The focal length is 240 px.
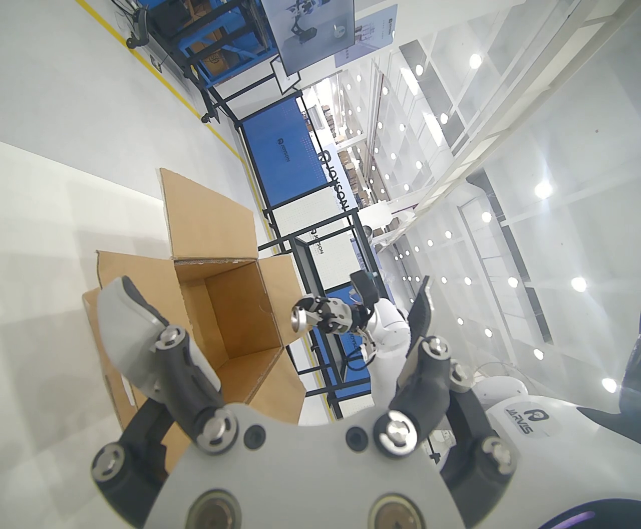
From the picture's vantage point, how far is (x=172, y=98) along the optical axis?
6.589 ft

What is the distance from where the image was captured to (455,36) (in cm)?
348.2

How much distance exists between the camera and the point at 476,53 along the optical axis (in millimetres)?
3384

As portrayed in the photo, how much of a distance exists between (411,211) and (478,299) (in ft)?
8.341

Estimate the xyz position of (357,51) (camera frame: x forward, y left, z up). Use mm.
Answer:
(3030, -681, 2881)

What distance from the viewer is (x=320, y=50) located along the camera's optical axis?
2.356 m

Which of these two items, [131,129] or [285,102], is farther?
[285,102]

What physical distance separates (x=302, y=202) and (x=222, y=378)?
3085mm

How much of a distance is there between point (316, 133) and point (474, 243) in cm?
410.4

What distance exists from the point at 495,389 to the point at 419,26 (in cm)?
437.5

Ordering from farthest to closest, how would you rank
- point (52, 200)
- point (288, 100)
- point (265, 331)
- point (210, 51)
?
point (288, 100), point (210, 51), point (265, 331), point (52, 200)

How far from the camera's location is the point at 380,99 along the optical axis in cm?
494.9

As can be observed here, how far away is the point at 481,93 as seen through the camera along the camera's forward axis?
3.664 metres

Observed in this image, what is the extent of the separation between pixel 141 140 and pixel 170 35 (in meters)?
1.266

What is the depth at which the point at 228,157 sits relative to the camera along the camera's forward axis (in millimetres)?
2859

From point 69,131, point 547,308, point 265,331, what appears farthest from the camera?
point 547,308

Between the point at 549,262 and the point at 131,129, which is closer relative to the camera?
the point at 131,129

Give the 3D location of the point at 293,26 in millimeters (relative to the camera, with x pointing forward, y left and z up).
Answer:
(2028, 119, 2179)

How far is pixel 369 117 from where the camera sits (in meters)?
5.233

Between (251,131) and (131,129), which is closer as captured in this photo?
(131,129)

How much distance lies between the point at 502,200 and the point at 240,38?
4849mm

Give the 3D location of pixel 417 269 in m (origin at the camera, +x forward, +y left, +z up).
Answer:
(6.083, -2.835, -0.013)

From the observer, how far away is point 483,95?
363.8 cm
